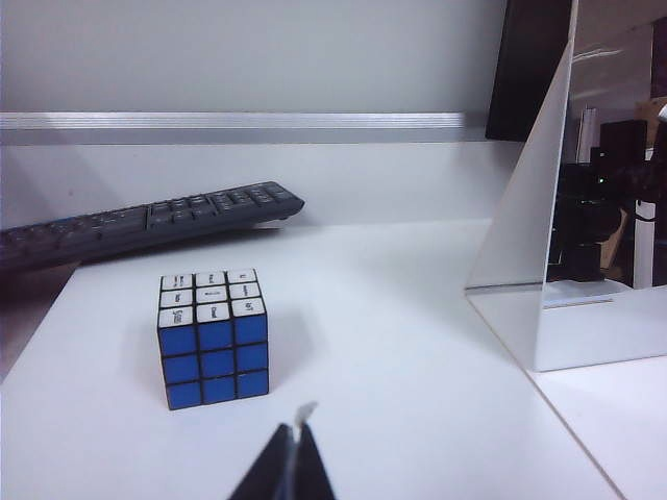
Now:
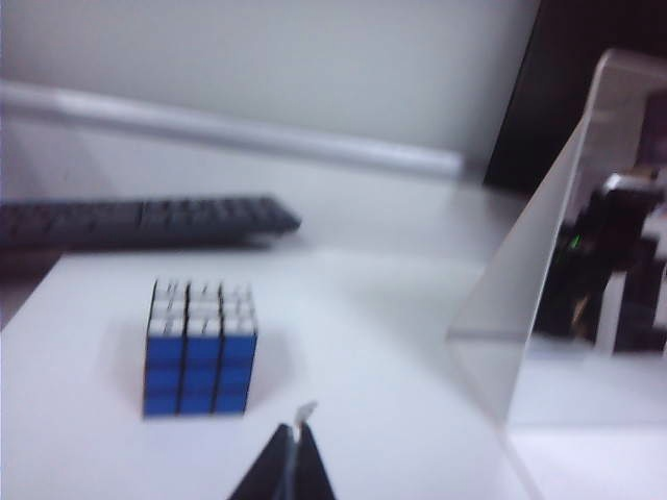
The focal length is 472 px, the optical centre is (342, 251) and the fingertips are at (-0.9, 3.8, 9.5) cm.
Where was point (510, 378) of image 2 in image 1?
[532, 324]
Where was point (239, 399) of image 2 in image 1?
[261, 380]
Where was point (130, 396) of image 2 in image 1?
[155, 389]
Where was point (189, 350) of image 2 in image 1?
[201, 340]
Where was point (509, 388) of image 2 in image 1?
[531, 332]
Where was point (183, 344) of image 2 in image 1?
[195, 334]
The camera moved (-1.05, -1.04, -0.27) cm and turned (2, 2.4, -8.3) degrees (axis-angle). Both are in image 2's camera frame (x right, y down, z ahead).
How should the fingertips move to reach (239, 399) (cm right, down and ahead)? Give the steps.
Match in image 1: (261, 380)
Lens distortion: small
Without the rotation = (261, 380) rotated by (-2, -2.4, 8.3) degrees = (220, 384)
Shift in x = 220 - 239 = -19 px
Pixels from centre = 220 - 342 = -122 px
Depth = (focal length * move right - pixels from centre * move ahead) / shift = (472 * (-1.05) - (-122) * (-0.27)) / (-19) = (-495.6 - 32.94) / (-19) = -528.54 / (-19) = 27.8 cm
Right of the camera = (x - centre x) * depth / focal length = (239 - 342) * 27.8 / 472 = -6.1 cm
Down from the camera = (y - centre y) * depth / focal length = (399 - 251) * 27.8 / 472 = 8.7 cm
Offset = (right, down, depth) - fingertips = (-6.1, 8.7, 27.8) - (-0.9, 3.8, 9.5) = (-5.2, 4.9, 18.3) cm
If I closed now, would that point be between the fingertips? no
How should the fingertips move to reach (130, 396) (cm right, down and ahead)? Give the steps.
Match in image 1: (155, 389)
Lens distortion: small
Without the rotation = (155, 389) rotated by (-2, -2.4, 8.3) degrees = (110, 379)
Shift in x = 110 - 130 = -20 px
Pixels from centre = 110 - 342 = -232 px
Depth = (focal length * move right - pixels from centre * move ahead) / shift = (472 * (-1.05) - (-232) * (-0.27)) / (-20) = (-495.6 - 62.64) / (-20) = -558.24 / (-20) = 27.9 cm
Right of the camera = (x - centre x) * depth / focal length = (130 - 342) * 27.9 / 472 = -12.5 cm
Down from the camera = (y - centre y) * depth / focal length = (396 - 251) * 27.9 / 472 = 8.6 cm
Offset = (right, down, depth) - fingertips = (-12.5, 8.6, 27.9) - (-0.9, 3.8, 9.5) = (-11.6, 4.8, 18.4) cm
If I closed now, would that point be between the fingertips? no
